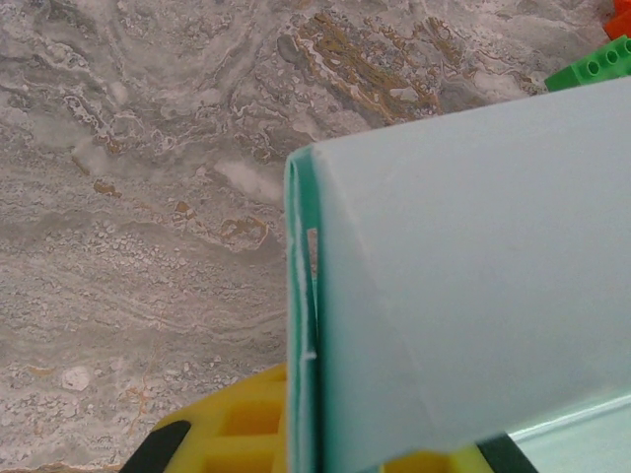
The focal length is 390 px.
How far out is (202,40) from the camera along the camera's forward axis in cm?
18.7

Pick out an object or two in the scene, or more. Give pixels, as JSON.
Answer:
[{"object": "paper box", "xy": [473, 286]}]

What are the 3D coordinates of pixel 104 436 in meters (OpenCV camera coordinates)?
(-0.092, 0.085, 0.163)

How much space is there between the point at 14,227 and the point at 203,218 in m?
0.077

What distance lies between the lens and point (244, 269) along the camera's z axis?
0.183m

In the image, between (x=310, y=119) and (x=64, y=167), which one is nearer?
(x=64, y=167)

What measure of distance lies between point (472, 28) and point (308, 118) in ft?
0.385

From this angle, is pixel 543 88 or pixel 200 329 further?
pixel 543 88

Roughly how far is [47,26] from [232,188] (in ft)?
0.353

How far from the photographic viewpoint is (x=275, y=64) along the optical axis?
19.4 centimetres

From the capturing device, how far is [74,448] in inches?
6.32

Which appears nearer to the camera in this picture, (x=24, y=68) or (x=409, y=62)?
(x=24, y=68)

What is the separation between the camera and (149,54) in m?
0.180

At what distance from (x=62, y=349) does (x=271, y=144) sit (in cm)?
13.0

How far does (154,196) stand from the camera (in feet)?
0.577

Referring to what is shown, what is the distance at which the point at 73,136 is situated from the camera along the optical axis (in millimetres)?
170

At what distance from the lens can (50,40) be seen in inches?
6.73

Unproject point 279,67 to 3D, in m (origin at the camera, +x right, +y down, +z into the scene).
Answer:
(-0.021, -0.086, 0.195)
